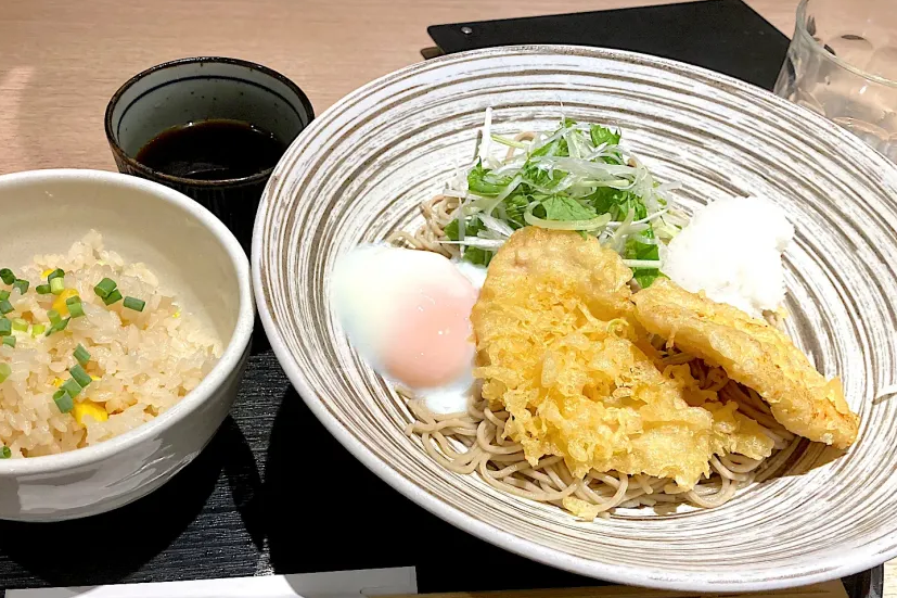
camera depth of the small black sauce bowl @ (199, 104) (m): 0.350
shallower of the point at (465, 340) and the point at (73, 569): point at (73, 569)
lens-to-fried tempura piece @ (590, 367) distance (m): 0.299
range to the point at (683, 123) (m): 0.377
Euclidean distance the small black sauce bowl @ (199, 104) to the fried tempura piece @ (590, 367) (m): 0.170
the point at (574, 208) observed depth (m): 0.339
